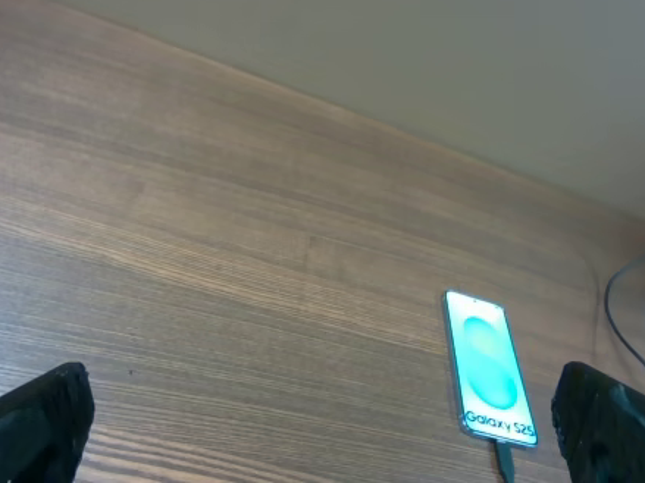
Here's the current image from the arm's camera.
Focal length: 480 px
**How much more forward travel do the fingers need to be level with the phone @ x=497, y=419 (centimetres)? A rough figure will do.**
around 21 centimetres

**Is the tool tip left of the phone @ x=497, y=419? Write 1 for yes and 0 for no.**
1

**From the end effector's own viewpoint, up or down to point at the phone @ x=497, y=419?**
down

